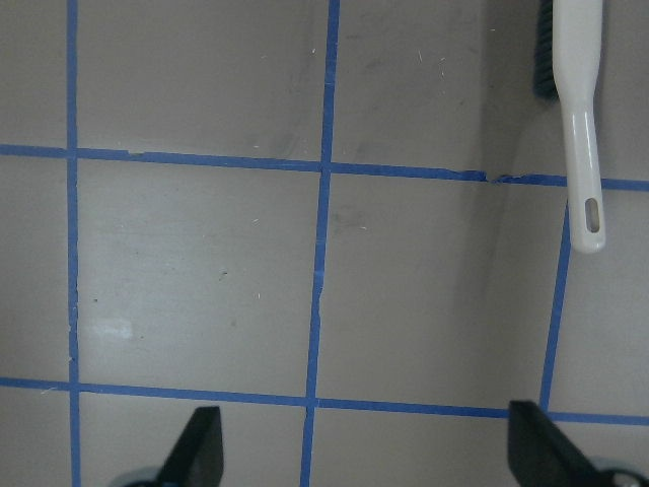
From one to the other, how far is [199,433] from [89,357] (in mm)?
414

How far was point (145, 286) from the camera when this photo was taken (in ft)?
1.535

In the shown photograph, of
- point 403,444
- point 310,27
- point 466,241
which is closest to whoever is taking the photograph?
point 310,27

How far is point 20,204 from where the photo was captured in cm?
45.7

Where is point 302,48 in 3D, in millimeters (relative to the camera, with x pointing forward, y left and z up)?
(432, 21, 181)

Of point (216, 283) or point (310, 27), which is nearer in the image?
point (310, 27)

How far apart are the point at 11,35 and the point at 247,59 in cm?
22.1

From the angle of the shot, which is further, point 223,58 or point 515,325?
point 515,325

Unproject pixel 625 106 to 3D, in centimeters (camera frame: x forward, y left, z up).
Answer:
(43.6, -27.9, 12.9)

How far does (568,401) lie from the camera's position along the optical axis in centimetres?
48.1

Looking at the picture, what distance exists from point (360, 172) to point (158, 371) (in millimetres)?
287

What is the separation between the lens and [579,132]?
1.233 feet

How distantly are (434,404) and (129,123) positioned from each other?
1.342 feet

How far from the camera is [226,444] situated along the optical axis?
493 millimetres

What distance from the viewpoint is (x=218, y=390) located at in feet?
1.587

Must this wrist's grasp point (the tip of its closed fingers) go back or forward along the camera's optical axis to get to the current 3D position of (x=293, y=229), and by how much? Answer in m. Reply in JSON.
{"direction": "forward", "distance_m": 0.297}

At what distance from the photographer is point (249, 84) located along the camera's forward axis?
0.437 metres

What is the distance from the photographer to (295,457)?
0.494 meters

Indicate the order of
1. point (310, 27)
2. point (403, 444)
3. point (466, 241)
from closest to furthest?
point (310, 27)
point (466, 241)
point (403, 444)

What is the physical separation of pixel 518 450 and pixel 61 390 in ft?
1.602

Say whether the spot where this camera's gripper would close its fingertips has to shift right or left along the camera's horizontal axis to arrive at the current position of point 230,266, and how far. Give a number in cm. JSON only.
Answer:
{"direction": "left", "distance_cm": 10.6}

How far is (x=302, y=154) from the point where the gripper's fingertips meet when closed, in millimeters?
322

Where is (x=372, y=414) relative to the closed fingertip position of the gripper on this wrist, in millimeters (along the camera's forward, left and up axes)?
(325, -36, -117)

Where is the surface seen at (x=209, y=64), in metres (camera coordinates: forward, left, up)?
(0.435, 0.108, 0.167)

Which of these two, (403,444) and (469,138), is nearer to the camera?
(469,138)

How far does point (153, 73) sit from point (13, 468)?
1.444 feet

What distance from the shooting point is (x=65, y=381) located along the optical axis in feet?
1.589
